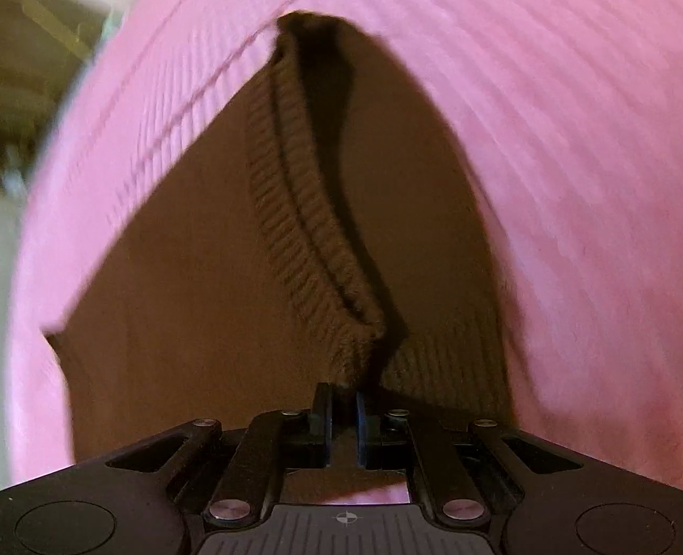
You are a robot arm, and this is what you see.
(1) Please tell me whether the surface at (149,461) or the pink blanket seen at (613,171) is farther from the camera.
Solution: pink blanket seen at (613,171)
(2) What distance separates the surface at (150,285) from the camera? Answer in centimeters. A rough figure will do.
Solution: 28
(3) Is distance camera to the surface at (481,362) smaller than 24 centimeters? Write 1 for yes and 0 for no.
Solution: 1
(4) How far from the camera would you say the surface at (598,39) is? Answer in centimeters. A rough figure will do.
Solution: 13
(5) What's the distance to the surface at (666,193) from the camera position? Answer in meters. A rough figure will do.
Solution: 0.11
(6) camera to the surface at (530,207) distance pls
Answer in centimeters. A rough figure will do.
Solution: 14
